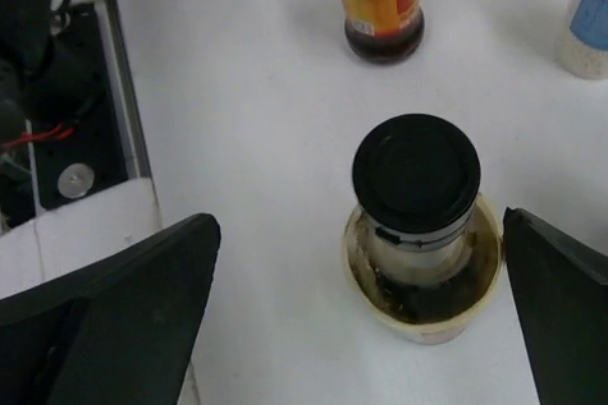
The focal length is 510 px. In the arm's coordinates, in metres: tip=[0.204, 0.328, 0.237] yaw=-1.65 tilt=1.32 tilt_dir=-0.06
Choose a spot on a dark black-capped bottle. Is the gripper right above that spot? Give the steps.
Dark black-capped bottle: at (416, 173)
Where the gripper would land: (359, 222)
Gap right in the picture ≈ 0.017 m
Gap up in the picture ≈ 0.002 m
Picture right, in the arm's axes = (cos(yaw), sin(yaw)) = (cos(-1.65), sin(-1.65)) = (-0.079, -0.997)
Picture up, in the arm's axes = (-sin(yaw), cos(yaw)) = (0.997, -0.079)
Move = gap right · picture right + gap up · picture up = 0.017 · (-0.079, -0.997) + 0.002 · (0.997, -0.079) = (0.001, -0.017) m
Target = tip + move = (0.204, 0.328) + (0.001, -0.017) = (0.205, 0.311) m
Distance to move = √(0.001² + (-0.017)²) = 0.017 m
Lined up (within 0.02 m)? 0.017 < 0.02, so yes
